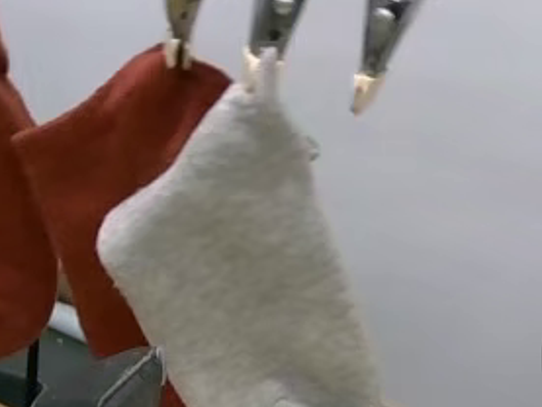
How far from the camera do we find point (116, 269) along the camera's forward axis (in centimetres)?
26.2

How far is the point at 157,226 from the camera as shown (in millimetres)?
256

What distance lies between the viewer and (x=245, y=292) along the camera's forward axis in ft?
0.879

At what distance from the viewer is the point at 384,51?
0.231 metres

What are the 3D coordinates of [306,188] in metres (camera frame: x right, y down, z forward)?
(0.012, -0.005, 0.255)

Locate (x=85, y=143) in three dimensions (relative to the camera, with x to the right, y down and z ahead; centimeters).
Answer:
(-6.9, -2.2, 29.0)

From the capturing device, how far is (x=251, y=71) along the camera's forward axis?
0.785 ft

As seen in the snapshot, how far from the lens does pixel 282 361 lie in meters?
0.282

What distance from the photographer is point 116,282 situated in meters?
0.265

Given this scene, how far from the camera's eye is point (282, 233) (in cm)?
25.8

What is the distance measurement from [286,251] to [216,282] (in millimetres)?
27

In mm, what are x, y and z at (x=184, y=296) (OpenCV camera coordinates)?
(-30, 33, 268)

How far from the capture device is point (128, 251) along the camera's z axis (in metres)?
0.260

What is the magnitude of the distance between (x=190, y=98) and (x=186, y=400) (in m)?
0.111

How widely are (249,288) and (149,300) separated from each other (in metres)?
0.035
